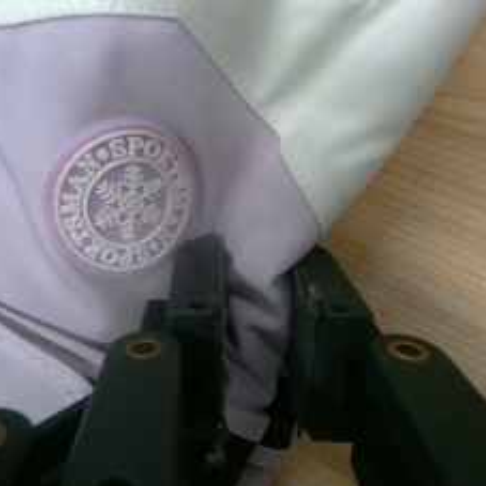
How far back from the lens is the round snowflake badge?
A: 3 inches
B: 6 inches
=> A
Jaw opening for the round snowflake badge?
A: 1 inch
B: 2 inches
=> A
